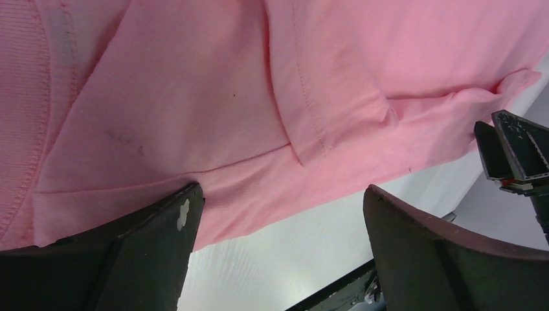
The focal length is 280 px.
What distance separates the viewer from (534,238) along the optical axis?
656 mm

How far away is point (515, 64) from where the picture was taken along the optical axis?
36.5 centimetres

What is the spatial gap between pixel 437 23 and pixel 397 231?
0.171 m

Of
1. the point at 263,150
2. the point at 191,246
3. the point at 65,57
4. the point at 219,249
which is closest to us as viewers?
the point at 65,57

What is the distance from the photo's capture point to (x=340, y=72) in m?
0.161

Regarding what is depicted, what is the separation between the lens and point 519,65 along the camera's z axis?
14.86 inches

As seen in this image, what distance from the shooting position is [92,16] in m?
0.087

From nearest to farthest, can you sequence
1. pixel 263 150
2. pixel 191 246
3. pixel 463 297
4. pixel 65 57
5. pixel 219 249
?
pixel 463 297
pixel 65 57
pixel 191 246
pixel 263 150
pixel 219 249

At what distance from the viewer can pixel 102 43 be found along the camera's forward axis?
0.301 feet

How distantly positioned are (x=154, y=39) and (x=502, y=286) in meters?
0.121

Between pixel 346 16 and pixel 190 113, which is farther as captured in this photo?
pixel 346 16

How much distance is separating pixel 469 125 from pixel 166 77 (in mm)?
409

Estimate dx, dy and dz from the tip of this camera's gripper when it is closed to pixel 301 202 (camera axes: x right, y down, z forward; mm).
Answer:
(17, 17, 71)

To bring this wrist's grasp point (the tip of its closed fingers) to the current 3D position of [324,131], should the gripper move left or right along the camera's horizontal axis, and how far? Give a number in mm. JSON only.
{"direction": "right", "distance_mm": 29}

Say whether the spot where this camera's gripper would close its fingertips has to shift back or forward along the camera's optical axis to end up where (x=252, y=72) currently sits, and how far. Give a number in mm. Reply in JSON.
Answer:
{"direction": "back", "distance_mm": 20}

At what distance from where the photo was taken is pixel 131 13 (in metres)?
0.092

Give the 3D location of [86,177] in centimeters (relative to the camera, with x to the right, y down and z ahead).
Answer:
(-7.7, 0.9, 11.0)

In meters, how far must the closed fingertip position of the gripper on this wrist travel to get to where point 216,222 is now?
0.047

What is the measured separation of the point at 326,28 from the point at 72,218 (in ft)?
0.473

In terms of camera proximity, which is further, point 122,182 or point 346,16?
point 346,16

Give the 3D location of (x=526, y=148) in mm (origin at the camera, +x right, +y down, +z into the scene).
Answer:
(267, -8, 299)

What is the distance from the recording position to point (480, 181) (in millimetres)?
719

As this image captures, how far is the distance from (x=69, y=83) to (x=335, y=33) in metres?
0.120

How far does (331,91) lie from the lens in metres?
0.165

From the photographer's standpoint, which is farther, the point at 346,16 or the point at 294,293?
the point at 294,293

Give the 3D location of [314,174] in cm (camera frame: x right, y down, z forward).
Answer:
(2.6, 1.4, 20.7)
